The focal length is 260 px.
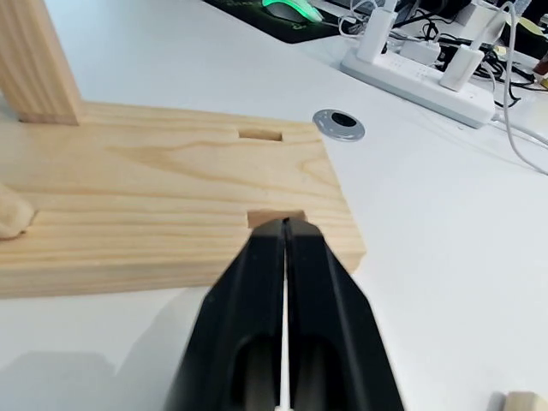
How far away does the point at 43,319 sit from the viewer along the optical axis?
116mm

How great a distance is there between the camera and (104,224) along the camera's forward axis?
128 millimetres

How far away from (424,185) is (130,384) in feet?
0.852

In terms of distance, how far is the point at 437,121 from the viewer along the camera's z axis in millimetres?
343

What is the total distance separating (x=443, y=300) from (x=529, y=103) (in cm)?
54.7

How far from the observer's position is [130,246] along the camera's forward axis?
0.124m

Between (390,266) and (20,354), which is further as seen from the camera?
(390,266)

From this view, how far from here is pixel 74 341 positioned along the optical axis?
11.3 cm

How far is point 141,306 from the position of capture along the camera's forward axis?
0.128 m

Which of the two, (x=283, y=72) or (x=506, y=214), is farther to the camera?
(x=283, y=72)

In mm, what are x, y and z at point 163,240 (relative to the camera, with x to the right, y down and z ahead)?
(-58, 11, 129)

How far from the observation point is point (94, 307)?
123 mm

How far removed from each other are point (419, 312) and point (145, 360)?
15.0 centimetres

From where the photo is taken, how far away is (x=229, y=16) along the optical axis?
458 millimetres

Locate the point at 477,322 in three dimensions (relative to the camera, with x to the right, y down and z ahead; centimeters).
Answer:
(12.3, 6.5, 16.1)

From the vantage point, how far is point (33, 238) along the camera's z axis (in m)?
0.117

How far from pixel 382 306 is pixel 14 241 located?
189 millimetres

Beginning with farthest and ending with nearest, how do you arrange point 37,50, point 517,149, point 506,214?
point 517,149 → point 506,214 → point 37,50

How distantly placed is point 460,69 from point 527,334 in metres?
0.332

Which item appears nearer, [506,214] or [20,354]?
[20,354]

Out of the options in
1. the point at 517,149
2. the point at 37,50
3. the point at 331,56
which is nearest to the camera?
the point at 37,50

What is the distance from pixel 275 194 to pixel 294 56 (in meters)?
0.327

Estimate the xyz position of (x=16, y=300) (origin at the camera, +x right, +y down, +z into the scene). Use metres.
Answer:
(-0.121, 0.038, 0.118)
